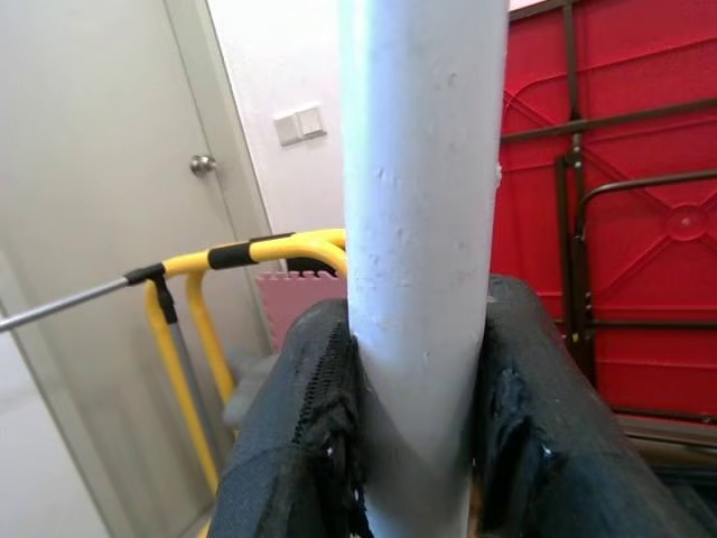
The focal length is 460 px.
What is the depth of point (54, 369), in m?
0.897
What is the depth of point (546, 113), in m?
0.831
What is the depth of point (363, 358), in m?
0.071
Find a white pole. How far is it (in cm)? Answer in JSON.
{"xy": [409, 182], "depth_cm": 6.0}
